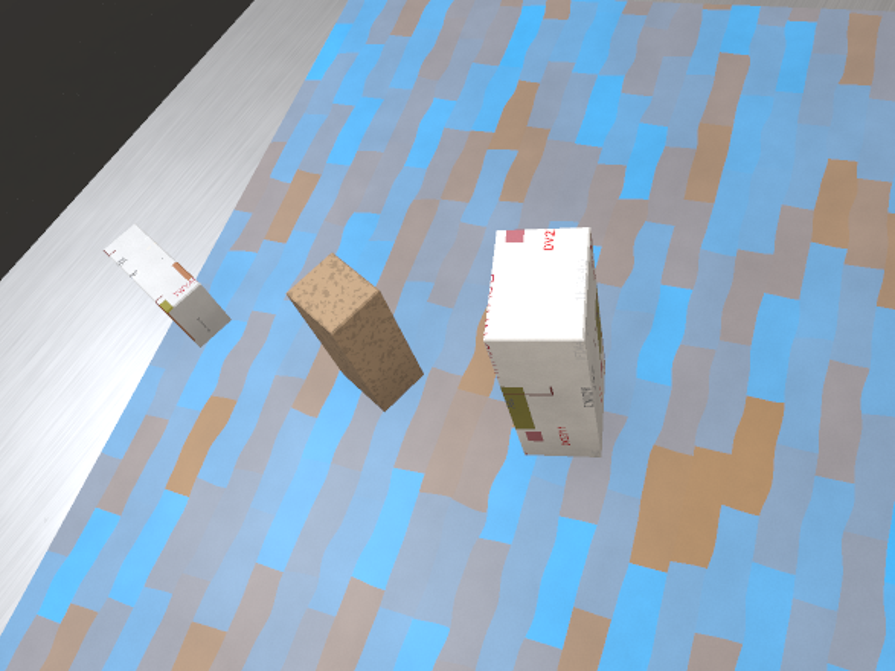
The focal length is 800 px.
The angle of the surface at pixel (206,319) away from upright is 0 deg.
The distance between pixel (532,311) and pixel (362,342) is 10 cm.
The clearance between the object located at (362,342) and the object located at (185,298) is 8 cm.
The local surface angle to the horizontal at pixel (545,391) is 90 deg.
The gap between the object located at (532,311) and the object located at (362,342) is 6 cm.
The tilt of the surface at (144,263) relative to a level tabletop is 0 deg.
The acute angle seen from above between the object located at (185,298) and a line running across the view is 46 deg.
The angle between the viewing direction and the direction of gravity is 33 deg.
